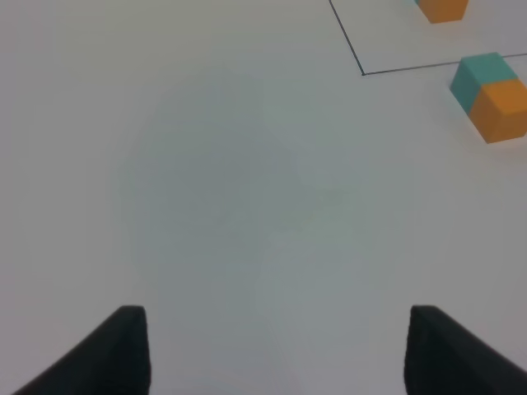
how far is the teal cube at (475, 76) off the gripper centerline, left or right? Tell me briefly.
Answer: From here, 198 millimetres right.
depth of the orange cube at (501, 110)
Tell me briefly.
Answer: 455 millimetres from the camera.
How far ahead, along the approach direction, is the teal cube at (475, 76) from the gripper fingers? Tell me briefly.
Answer: I'd say 389 millimetres.
